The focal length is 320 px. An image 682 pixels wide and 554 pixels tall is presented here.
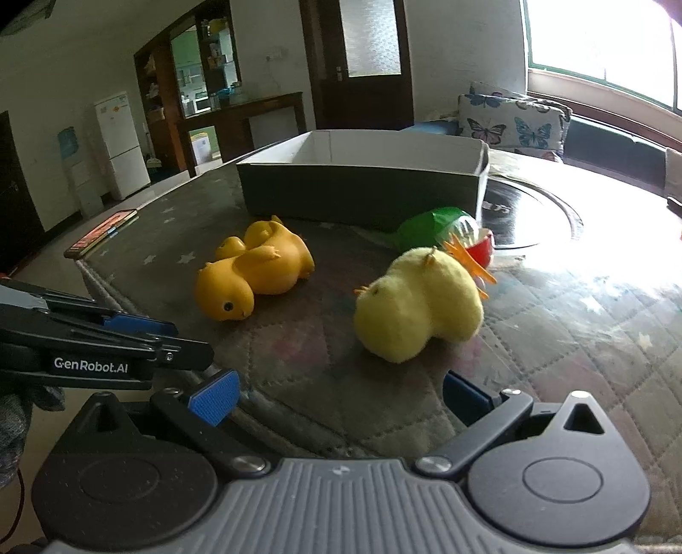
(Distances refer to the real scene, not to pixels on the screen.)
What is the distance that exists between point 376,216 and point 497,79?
1970 mm

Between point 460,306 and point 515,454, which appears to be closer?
point 515,454

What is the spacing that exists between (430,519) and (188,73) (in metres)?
4.780

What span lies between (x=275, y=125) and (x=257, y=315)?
111.88 inches

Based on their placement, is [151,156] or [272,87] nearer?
[272,87]

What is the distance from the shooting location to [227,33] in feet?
7.646

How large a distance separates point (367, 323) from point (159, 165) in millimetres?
4902

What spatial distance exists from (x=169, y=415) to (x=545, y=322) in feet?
0.715

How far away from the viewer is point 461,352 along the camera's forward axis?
0.589ft

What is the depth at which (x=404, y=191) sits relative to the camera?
0.293m

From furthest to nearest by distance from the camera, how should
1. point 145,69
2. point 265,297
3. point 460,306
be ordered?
point 145,69 > point 265,297 > point 460,306

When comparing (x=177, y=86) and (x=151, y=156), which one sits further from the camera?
(x=151, y=156)

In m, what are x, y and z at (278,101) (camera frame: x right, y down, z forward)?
(-0.520, -1.607, 2.251)

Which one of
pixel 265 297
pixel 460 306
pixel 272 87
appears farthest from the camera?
pixel 272 87

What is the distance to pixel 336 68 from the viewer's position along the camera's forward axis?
2211 mm

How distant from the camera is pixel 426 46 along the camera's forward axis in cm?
157.7

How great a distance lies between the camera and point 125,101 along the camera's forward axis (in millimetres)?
2928

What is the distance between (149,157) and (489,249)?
4.975 metres

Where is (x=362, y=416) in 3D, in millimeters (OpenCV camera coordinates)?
(11, 63, 156)

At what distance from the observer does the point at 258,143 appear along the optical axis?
278.8 cm

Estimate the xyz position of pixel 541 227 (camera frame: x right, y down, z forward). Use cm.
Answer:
(21.6, -7.2, 28.9)

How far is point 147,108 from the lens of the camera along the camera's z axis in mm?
3418

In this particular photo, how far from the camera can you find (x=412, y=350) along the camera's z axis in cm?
17.2
